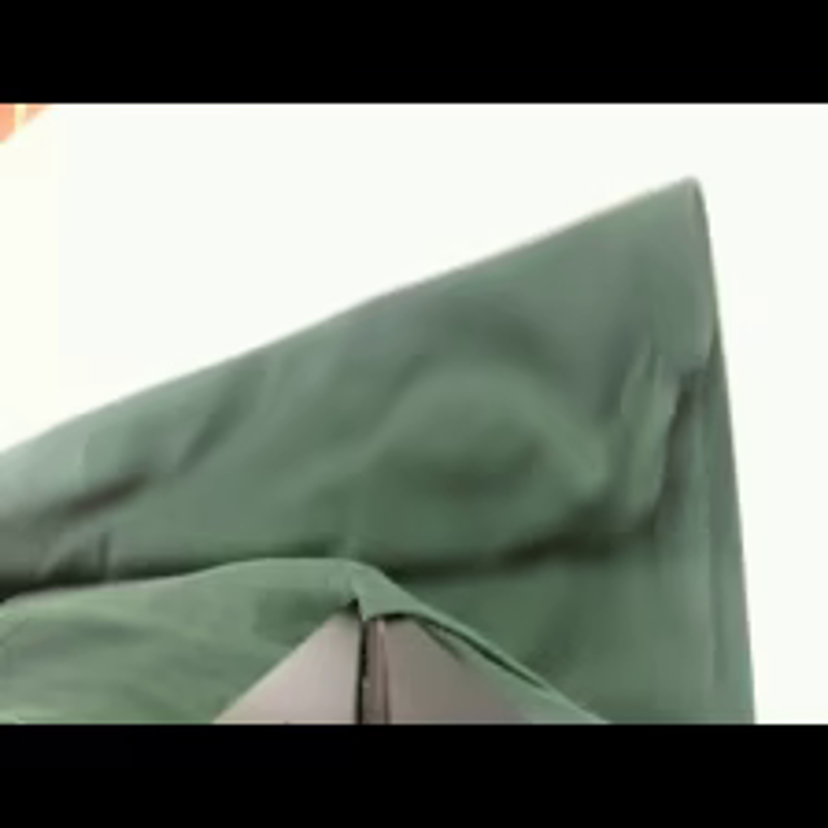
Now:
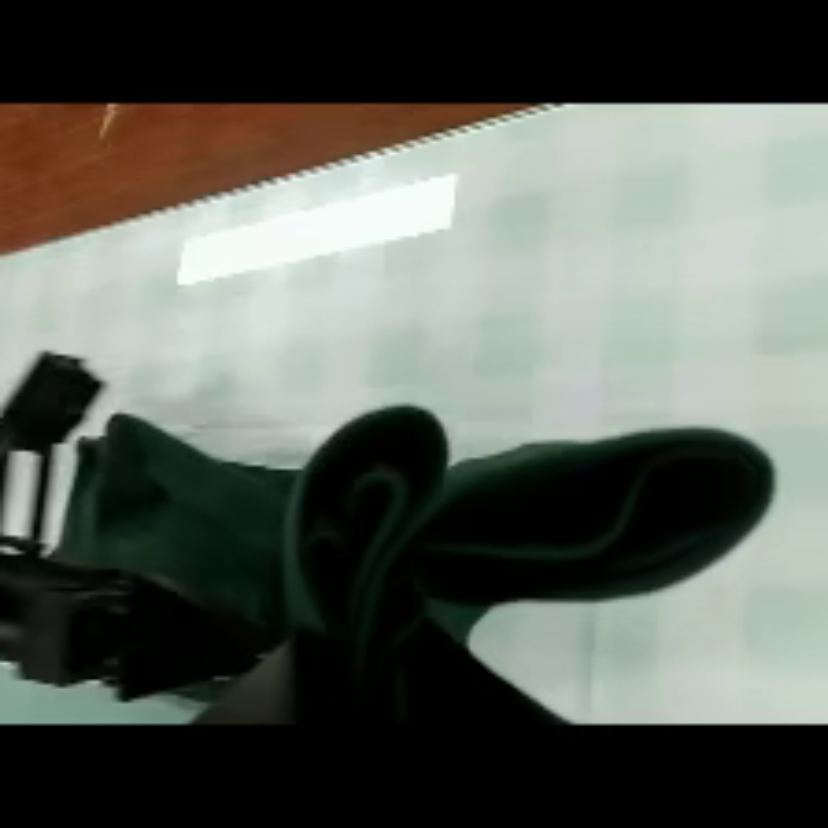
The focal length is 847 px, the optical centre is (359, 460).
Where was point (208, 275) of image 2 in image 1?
out of view
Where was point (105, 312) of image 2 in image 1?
out of view
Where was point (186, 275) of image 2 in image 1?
out of view
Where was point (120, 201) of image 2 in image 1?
out of view
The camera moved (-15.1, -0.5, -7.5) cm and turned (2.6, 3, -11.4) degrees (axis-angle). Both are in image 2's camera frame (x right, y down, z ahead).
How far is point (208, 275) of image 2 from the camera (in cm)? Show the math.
Match in image 1: out of view, so can't triangulate
Estimated depth ≈ 66.5 cm
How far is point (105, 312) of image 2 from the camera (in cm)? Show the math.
Match in image 1: out of view, so can't triangulate
Estimated depth ≈ 73.1 cm
